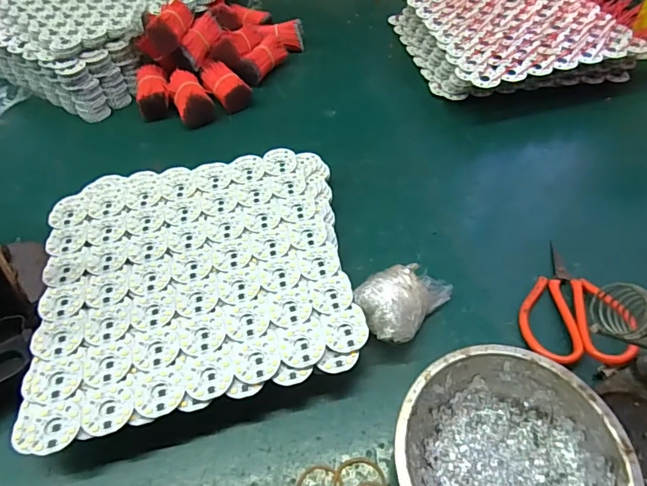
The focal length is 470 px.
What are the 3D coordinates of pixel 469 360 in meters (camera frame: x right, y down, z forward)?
(0.094, 0.074, 0.302)

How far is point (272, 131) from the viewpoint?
20.42 inches

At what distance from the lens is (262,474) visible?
0.303 metres

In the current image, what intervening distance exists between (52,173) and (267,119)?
0.764ft

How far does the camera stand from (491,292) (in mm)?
373

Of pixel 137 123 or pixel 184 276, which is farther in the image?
pixel 137 123

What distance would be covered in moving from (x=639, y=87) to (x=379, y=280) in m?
0.427

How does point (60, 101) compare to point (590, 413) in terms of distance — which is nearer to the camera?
point (590, 413)

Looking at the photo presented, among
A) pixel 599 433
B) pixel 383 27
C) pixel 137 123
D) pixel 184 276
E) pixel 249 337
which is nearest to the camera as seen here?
pixel 599 433

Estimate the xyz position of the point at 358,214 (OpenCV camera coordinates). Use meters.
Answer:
(0.033, -0.027, 0.436)

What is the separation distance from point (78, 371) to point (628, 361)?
0.364 metres

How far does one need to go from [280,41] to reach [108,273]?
376 mm

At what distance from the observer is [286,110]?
0.546 m

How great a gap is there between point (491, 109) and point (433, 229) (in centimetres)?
19.8

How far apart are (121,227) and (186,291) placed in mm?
93

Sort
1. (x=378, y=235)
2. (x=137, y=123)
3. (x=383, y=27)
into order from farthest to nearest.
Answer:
(x=383, y=27), (x=137, y=123), (x=378, y=235)

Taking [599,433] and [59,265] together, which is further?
[59,265]

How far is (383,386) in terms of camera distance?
0.336 meters

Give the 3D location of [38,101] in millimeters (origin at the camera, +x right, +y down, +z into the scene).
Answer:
(-337, -170, 569)

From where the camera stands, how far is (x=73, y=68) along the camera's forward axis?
1.699 feet

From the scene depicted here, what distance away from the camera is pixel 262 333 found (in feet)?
1.078

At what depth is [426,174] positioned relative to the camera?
1.523 ft

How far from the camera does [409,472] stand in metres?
0.262
